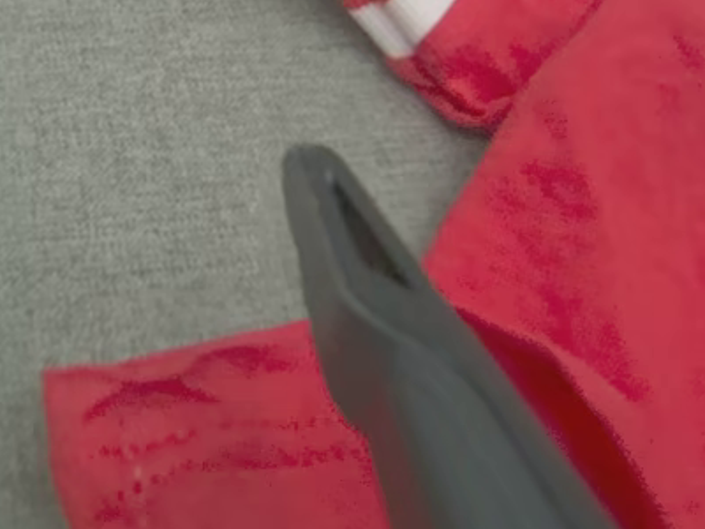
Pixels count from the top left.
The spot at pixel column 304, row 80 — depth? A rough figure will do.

0.16 meters

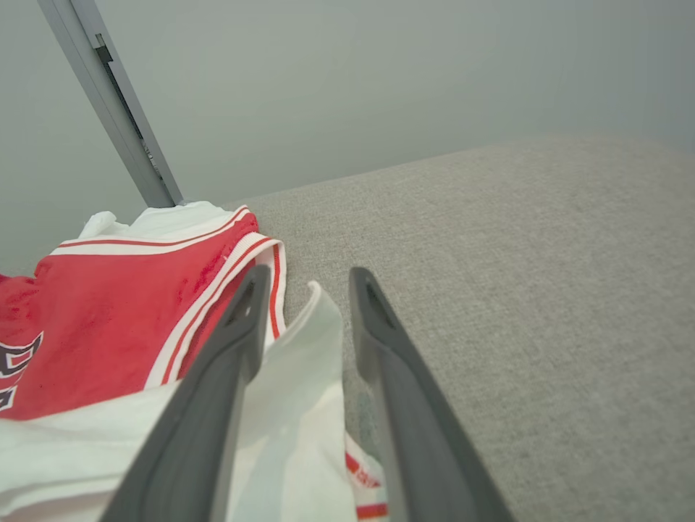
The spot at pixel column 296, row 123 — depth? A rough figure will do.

0.54 meters

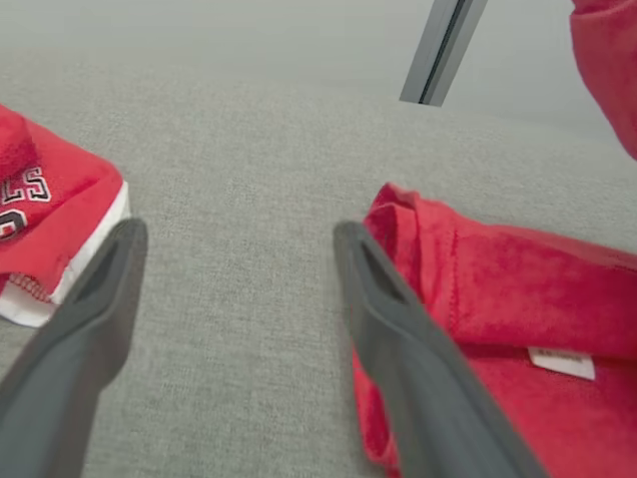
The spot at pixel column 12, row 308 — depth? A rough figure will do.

0.18 meters

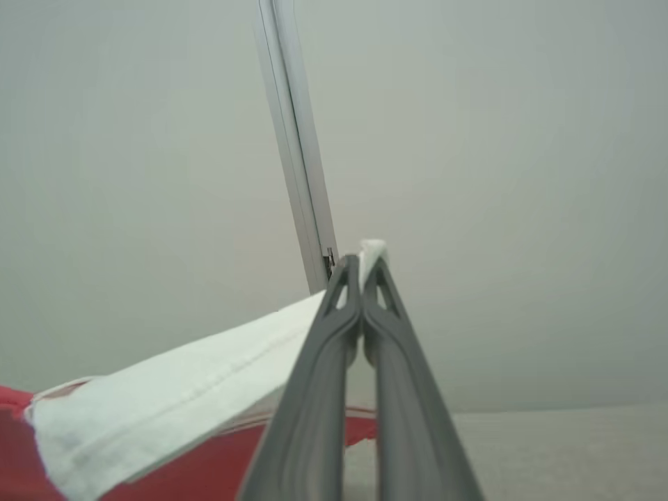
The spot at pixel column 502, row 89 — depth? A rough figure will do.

0.49 meters

